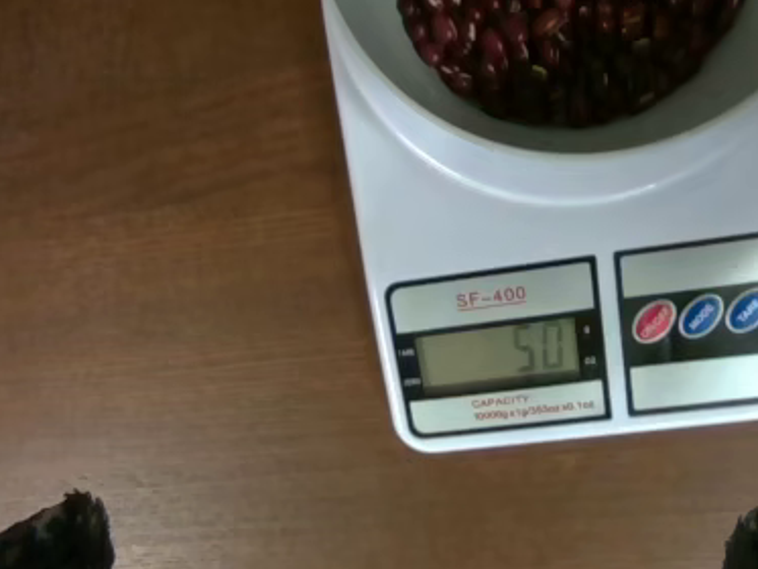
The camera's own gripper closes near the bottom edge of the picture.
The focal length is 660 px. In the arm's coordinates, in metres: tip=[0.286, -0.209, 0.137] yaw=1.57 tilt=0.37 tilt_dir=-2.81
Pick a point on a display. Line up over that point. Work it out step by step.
Display: pixel (517, 352)
Going straight down, the gripper lands at: (473, 369)
Gap right in the image: about 0.014 m
Gap up in the image: about 0.007 m
Image right, in the arm's axes = (cos(yaw), sin(yaw)) = (cos(1.57), sin(1.57)) = (0.001, 1.000)
Image up, in the arm's axes = (-sin(yaw), cos(yaw)) = (-1.000, 0.001)
Move = gap right * image right + gap up * image up = 0.014 * (0.001, 1.000) + 0.007 * (-1.000, 0.001) = (-0.007, 0.014) m
Goal = tip + move = (0.286, -0.209) + (-0.007, 0.014) = (0.279, -0.195) m
Distance to move = sqrt((-0.007)^2 + 0.014^2) = 0.016 m
Lined up already (within 0.02 m)? 0.016 < 0.02, so yes
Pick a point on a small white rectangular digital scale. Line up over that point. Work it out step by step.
Small white rectangular digital scale: pixel (620, 309)
Going straight down, the gripper lands at: (473, 369)
Gap right in the image: about 0.046 m
Gap up in the image: about 0.022 m
Image right, in the arm's axes = (cos(yaw), sin(yaw)) = (cos(1.57), sin(1.57)) = (0.001, 1.000)
Image up, in the arm's axes = (-sin(yaw), cos(yaw)) = (-1.000, 0.001)
Move = gap right * image right + gap up * image up = 0.046 * (0.001, 1.000) + 0.022 * (-1.000, 0.001) = (-0.022, 0.046) m
Goal = tip + move = (0.286, -0.209) + (-0.022, 0.046) = (0.264, -0.163) m
Distance to move = sqrt((-0.022)^2 + 0.046^2) = 0.051 m
Lined up already (within 0.02 m)? 0.051 >= 0.02, so no
